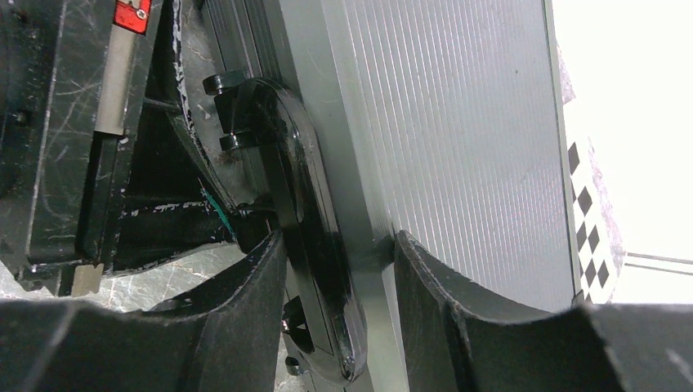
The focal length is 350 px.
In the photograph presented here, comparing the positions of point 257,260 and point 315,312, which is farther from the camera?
point 315,312

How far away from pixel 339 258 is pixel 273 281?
0.035m

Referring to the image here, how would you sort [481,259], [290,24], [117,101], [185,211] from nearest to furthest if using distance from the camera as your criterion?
[117,101] < [290,24] < [185,211] < [481,259]

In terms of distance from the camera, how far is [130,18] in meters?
0.093

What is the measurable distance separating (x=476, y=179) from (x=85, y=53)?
0.169 m

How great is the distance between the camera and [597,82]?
18.83 inches

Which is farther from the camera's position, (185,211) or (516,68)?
(516,68)

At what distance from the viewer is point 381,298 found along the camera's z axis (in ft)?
0.485

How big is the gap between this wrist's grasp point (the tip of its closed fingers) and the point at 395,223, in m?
0.024

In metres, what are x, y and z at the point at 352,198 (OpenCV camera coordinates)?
(0.003, 0.001, 0.140)

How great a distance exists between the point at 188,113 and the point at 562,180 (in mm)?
246

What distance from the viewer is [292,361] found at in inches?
7.41

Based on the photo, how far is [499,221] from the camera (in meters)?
0.201

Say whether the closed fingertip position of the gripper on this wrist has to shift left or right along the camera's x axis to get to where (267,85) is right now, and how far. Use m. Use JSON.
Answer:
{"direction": "left", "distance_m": 0.027}

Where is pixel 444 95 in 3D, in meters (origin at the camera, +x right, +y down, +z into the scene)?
(0.048, -0.049, 0.170)

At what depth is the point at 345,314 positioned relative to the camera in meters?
0.140

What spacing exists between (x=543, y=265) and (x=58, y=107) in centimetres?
25.9

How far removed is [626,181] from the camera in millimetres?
562

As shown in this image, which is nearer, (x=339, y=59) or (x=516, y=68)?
(x=339, y=59)

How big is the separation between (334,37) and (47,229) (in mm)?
107

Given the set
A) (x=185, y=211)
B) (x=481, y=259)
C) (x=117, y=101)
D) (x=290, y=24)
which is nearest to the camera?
(x=117, y=101)

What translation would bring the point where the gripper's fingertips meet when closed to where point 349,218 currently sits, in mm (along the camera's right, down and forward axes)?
(3, -8, -8)

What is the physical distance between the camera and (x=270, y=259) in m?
0.109

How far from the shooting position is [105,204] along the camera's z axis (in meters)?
0.109

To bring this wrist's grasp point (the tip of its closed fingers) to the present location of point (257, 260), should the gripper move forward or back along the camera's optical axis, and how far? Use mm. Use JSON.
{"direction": "back", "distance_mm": 43}

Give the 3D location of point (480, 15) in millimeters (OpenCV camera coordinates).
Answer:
(73, -97, 187)

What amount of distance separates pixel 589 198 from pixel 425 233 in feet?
1.597
